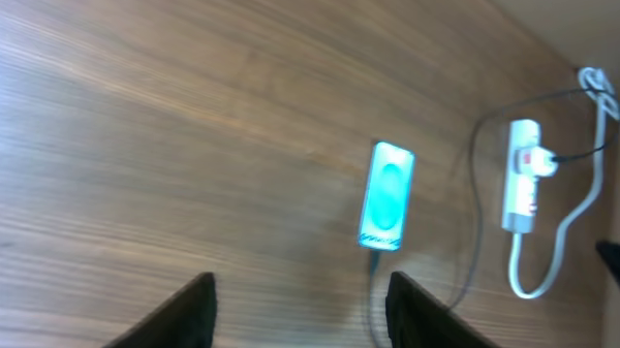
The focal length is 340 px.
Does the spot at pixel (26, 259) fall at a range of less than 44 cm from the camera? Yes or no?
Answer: yes
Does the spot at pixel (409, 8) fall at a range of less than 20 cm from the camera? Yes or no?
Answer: no
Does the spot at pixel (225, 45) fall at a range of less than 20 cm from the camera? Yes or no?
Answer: no
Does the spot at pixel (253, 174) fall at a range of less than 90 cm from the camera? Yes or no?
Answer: yes
